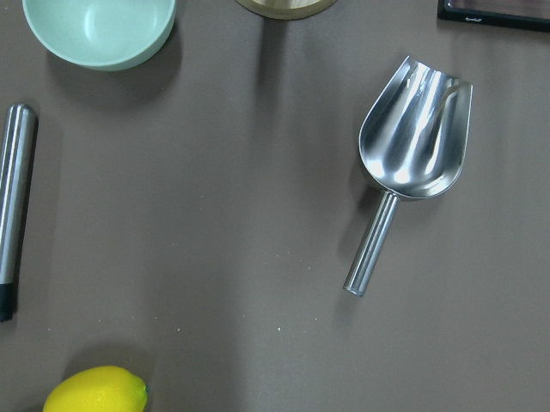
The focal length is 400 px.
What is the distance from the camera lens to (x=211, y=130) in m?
0.398

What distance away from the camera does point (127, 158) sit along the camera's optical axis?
0.395m

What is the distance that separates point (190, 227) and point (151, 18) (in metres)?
0.213

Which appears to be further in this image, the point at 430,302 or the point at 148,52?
the point at 430,302

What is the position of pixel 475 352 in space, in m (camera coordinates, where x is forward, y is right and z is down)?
(0.388, 0.195, 0.145)

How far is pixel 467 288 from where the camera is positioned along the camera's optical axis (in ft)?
1.285

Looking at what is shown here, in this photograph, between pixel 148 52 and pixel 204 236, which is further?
pixel 204 236

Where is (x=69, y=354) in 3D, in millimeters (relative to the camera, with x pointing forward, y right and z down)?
(384, -200, 146)

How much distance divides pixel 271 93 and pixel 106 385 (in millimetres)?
307

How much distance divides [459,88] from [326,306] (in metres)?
0.248

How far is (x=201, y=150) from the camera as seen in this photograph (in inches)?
15.61

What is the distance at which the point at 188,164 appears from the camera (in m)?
0.396

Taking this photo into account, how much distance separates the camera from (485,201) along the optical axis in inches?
15.61

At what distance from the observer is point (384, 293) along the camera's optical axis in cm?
39.1

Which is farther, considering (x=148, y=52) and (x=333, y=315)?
(x=333, y=315)

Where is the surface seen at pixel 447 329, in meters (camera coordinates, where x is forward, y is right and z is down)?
(0.389, 0.168, 0.122)

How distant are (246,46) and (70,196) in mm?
230

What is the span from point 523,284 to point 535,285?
0.48 inches

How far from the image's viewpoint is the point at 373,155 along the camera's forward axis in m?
0.364

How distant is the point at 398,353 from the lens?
15.27 inches

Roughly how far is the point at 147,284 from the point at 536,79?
0.443 meters
